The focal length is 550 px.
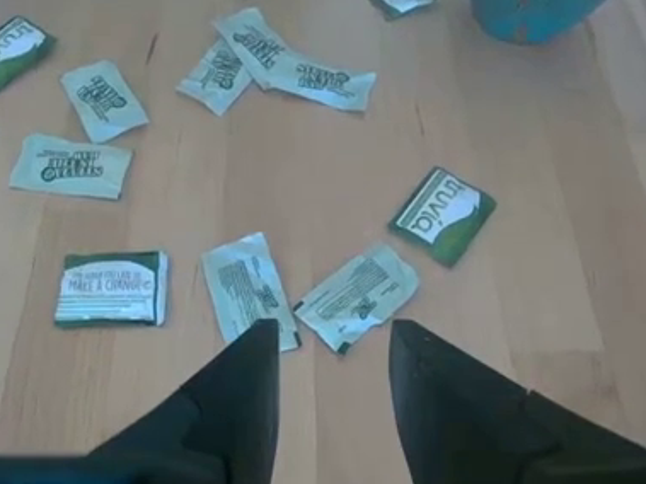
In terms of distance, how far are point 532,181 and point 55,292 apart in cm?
26.3

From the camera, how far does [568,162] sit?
332mm

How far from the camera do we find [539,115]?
348mm

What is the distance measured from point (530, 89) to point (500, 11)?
5.1 centimetres

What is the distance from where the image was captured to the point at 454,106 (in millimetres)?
345

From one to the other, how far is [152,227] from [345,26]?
191 millimetres

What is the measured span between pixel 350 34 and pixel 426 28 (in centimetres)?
5.2

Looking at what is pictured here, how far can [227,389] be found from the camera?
0.235 feet

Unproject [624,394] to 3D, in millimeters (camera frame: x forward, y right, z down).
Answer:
(265, 140, 71)

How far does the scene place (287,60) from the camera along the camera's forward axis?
0.350 metres

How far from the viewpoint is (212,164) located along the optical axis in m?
0.308

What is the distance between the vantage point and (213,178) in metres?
0.303

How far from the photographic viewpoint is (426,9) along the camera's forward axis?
38.7 cm

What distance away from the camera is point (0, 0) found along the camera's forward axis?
36.0 cm

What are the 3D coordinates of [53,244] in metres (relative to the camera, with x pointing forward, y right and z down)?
(0.275, -0.139, 0.001)

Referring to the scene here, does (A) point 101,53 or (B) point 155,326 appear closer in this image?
(B) point 155,326

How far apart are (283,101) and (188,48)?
0.075 meters

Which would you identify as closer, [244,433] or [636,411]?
[244,433]

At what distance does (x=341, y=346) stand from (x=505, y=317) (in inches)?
3.29

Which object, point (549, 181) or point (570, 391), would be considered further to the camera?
point (549, 181)

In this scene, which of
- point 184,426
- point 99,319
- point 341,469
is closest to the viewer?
point 184,426

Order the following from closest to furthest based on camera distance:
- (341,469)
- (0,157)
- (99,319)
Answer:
(341,469), (99,319), (0,157)

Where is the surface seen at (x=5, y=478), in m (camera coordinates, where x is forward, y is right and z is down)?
(0.032, -0.020, 0.015)
